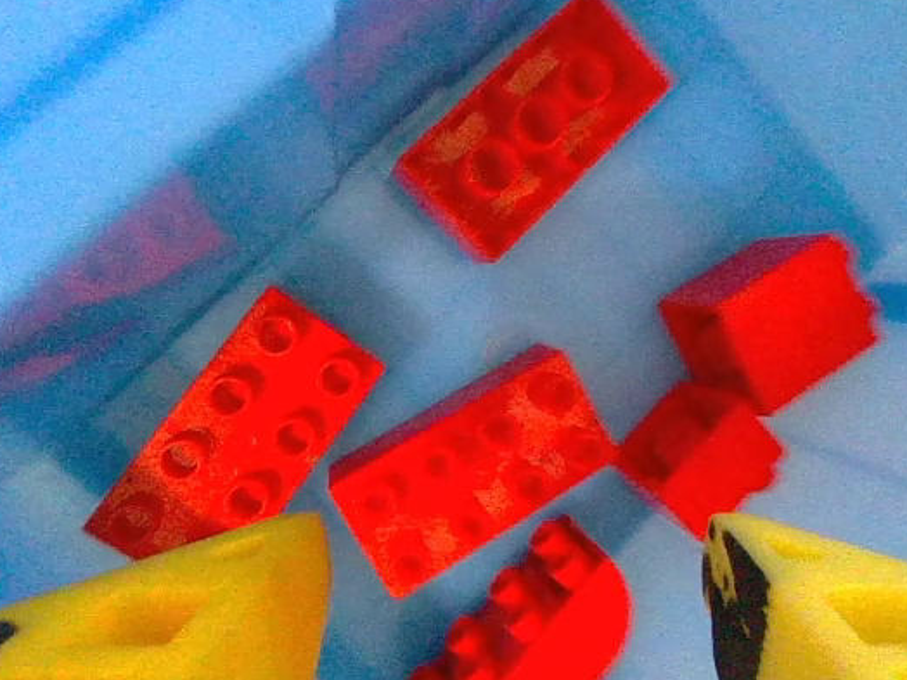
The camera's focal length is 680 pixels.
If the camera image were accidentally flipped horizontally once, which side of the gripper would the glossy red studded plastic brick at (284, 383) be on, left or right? right
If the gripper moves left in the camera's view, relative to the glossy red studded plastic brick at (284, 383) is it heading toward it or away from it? toward it
